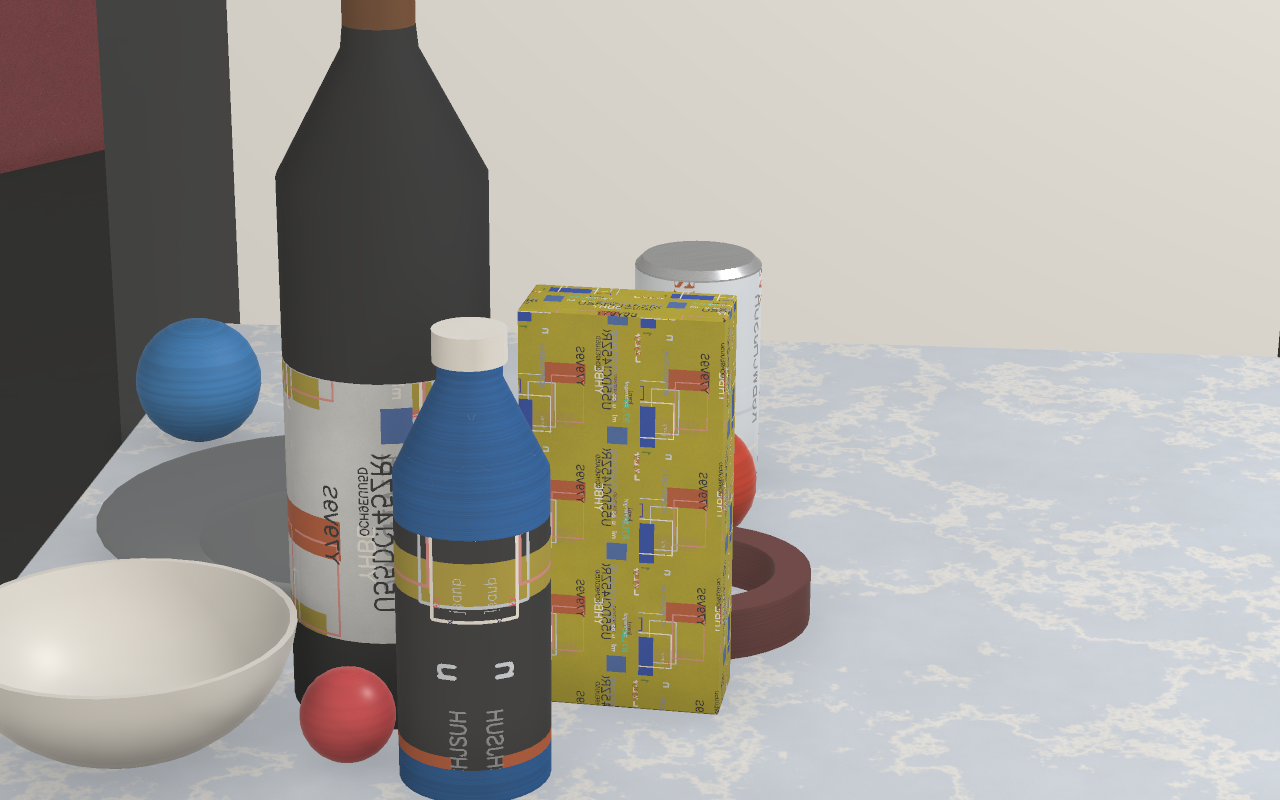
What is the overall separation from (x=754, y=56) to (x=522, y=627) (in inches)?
28.95

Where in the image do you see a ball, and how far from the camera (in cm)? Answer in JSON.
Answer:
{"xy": [198, 379], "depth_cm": 145.5}

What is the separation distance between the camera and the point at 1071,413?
154.9 cm

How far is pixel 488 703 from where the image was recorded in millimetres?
1077

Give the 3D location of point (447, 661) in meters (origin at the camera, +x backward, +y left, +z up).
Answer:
(-1.071, 0.076, -0.103)

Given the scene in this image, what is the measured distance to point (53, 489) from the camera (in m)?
3.742

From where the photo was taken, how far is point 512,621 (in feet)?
3.511

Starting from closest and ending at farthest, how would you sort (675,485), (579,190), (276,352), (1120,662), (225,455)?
1. (675,485)
2. (1120,662)
3. (225,455)
4. (276,352)
5. (579,190)

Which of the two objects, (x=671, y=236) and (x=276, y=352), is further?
(x=671, y=236)

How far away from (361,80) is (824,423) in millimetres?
512

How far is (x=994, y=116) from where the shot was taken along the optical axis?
1.730 metres

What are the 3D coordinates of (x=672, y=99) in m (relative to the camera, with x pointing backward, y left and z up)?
(-1.744, -0.021, 0.193)

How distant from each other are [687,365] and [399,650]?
0.546ft

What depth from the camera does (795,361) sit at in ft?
5.369

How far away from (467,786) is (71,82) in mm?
4614

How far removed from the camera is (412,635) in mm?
1077

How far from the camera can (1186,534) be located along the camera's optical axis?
137.4 cm

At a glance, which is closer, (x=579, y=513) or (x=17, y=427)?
(x=579, y=513)
